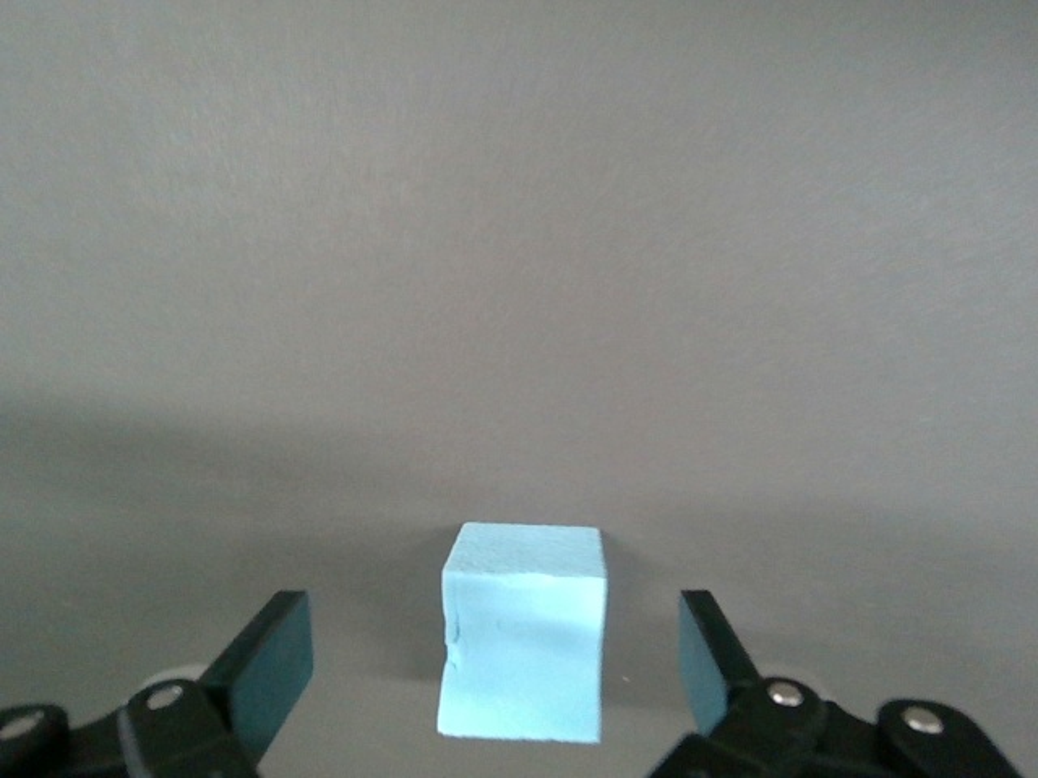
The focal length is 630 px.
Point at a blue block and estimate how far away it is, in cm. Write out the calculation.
Location: (524, 587)
Opposite edges: (446, 629), (601, 635)
Apparent span = √((601 - 446)² + (635 - 629)²) = 155 px
Real span ≈ 5.4 cm
Depth = focal length · real span / apparent span = 630 · 5.4 / 155 = 21.9 cm
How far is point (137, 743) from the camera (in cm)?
9.6
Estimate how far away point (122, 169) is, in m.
0.264
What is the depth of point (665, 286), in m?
0.265
